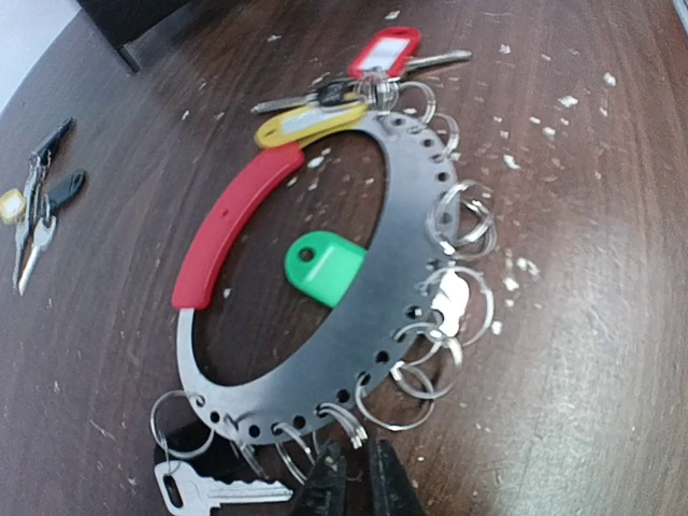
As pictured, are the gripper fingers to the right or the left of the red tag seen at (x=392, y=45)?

left

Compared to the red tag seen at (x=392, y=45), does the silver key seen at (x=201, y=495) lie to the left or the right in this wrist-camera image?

left

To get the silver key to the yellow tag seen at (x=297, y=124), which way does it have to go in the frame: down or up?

up

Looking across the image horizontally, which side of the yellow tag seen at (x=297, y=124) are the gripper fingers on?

right

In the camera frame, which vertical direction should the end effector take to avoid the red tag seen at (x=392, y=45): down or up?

down

